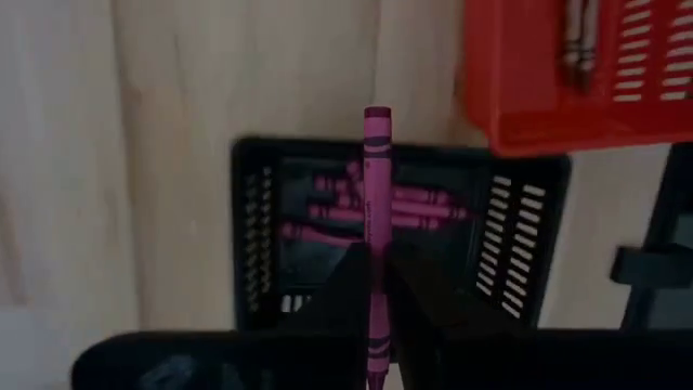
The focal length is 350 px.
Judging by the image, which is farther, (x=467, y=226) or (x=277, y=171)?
(x=467, y=226)

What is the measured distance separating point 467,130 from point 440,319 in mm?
173

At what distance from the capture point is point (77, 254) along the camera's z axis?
0.208 m

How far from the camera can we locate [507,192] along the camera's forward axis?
0.661 ft

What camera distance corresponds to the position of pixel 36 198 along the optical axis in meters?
0.198

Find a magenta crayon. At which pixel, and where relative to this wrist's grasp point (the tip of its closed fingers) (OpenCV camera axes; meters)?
(376,184), offset (-0.002, -0.023, -0.006)

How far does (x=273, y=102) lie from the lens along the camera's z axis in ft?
0.651

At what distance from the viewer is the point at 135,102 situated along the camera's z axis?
19.1cm

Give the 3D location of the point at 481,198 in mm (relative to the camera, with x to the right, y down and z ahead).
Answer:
(82, 0, 218)

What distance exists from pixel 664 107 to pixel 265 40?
0.213 m

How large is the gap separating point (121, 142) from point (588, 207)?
0.295 metres

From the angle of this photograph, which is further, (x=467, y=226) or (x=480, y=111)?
(x=467, y=226)

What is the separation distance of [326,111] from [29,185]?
17.3 cm

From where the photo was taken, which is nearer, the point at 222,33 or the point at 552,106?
the point at 222,33

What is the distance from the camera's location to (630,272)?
0.245m

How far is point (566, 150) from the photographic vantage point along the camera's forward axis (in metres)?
0.161

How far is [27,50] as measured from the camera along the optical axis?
18.0cm

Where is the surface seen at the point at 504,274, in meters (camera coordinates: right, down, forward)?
(0.092, 0.045, 0.207)
